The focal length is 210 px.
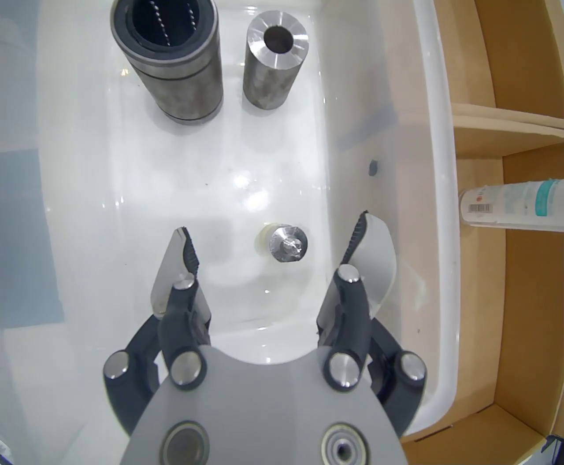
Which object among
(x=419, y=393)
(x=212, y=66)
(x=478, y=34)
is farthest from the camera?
(x=478, y=34)

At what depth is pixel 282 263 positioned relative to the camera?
0.602 feet

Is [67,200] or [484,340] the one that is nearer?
[67,200]

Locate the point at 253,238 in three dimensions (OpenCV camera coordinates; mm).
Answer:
(-18, 12, 178)

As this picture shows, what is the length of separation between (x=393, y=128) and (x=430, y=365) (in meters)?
0.13

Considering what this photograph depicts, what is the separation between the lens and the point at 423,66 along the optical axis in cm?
9.1

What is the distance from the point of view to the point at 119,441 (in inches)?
6.41

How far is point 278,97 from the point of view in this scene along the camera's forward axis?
15.6cm

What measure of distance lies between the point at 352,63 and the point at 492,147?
14.9 cm

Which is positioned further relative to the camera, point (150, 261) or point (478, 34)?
point (478, 34)

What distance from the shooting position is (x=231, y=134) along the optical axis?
0.562 feet

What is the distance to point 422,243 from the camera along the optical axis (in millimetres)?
103

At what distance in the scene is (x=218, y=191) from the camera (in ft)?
0.56

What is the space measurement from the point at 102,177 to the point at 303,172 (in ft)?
0.52

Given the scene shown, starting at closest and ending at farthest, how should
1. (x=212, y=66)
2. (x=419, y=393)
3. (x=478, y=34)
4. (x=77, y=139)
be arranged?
(x=419, y=393) < (x=212, y=66) < (x=77, y=139) < (x=478, y=34)

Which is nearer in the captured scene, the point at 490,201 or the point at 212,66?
the point at 212,66

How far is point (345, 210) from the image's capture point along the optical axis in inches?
6.74

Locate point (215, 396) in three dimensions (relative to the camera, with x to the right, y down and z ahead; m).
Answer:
(-0.015, 0.044, 0.052)

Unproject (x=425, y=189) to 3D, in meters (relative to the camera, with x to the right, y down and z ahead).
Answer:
(0.073, -0.017, 0.098)

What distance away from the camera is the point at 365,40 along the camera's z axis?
0.411 feet

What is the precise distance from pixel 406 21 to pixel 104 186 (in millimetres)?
215

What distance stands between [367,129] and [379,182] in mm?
37

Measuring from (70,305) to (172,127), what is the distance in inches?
6.21
